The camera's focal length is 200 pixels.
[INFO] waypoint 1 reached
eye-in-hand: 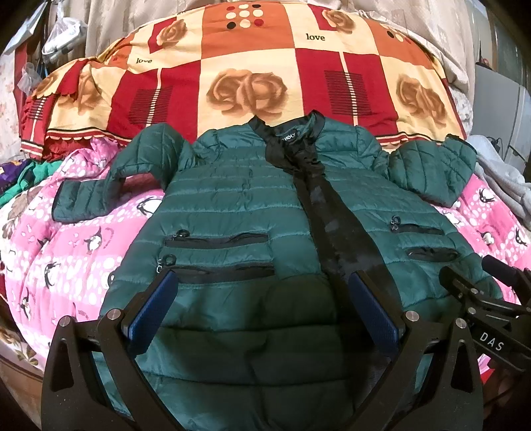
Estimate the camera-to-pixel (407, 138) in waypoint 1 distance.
42.5cm
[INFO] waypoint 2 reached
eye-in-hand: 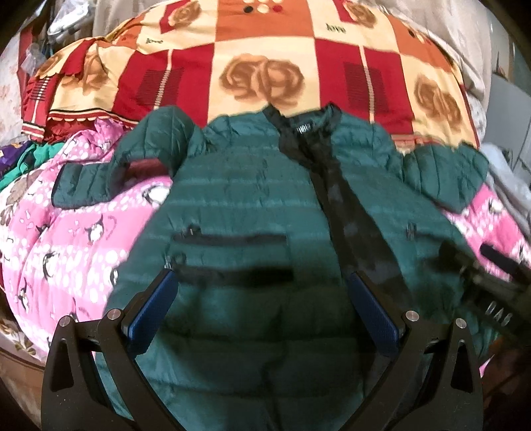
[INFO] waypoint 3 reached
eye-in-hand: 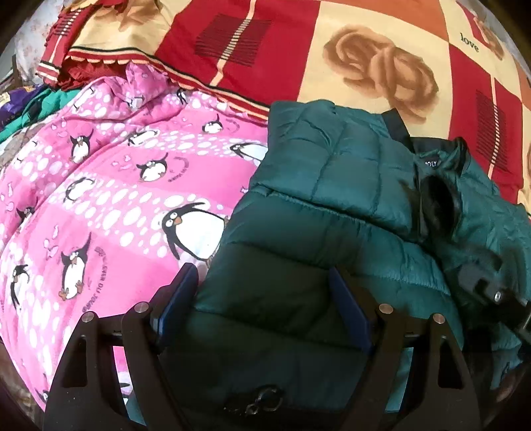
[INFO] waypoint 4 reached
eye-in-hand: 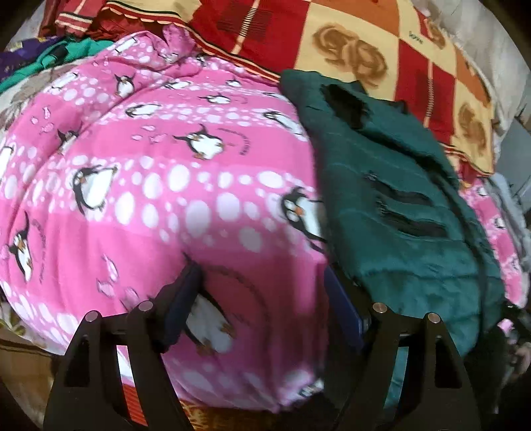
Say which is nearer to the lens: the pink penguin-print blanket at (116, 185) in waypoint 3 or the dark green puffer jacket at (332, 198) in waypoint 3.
the dark green puffer jacket
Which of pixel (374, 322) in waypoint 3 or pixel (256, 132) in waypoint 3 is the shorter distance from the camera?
pixel (374, 322) in waypoint 3
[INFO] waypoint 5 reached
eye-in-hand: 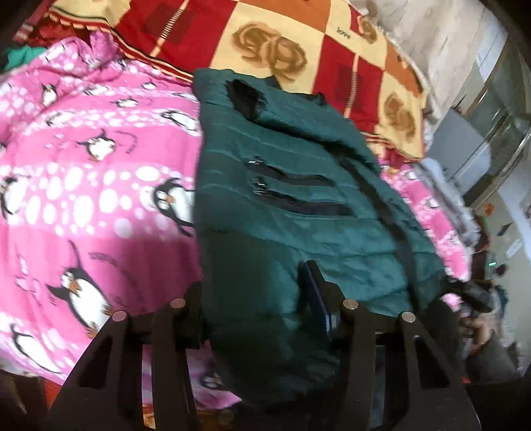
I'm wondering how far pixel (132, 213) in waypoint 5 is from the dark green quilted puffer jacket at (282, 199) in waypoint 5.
11.7cm
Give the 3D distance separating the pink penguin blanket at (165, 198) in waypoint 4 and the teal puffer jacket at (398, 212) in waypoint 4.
18.8cm
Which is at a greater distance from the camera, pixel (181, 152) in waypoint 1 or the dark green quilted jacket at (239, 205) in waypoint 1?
pixel (181, 152) in waypoint 1
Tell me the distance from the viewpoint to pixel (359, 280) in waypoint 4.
9.2cm
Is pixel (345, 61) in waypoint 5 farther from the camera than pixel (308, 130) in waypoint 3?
yes
